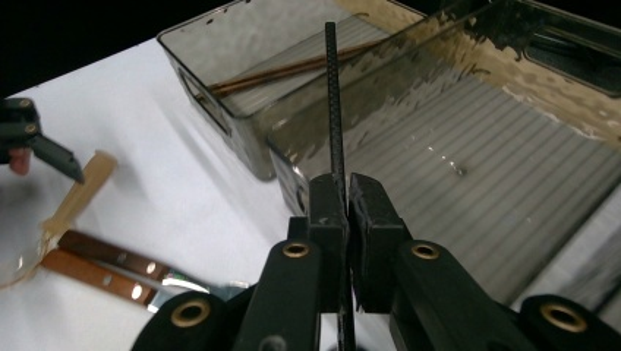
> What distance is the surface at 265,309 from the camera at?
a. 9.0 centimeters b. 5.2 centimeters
b
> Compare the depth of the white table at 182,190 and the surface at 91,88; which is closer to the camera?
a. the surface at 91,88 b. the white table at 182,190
b
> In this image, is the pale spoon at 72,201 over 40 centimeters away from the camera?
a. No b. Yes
a
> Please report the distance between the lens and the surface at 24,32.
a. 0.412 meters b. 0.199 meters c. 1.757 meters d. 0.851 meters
a
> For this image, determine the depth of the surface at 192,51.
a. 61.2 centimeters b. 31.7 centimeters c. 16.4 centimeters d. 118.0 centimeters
b
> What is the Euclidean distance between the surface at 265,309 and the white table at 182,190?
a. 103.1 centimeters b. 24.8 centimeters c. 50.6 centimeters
b
